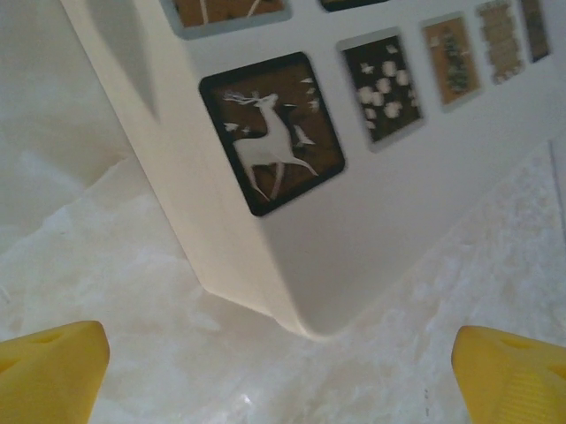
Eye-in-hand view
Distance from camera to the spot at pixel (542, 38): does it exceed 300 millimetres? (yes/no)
No.

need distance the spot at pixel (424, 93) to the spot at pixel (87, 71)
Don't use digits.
One hundred forty-two millimetres.

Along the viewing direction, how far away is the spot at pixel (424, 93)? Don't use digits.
One hundred thirty-eight millimetres.

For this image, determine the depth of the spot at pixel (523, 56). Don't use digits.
One hundred ninety-one millimetres.

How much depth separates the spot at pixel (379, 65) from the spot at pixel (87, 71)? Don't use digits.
Twenty-five millimetres.

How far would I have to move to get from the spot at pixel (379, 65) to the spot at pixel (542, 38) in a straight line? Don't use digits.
One hundred fifty-eight millimetres.

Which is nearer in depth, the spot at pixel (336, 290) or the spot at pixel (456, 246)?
The spot at pixel (336, 290).

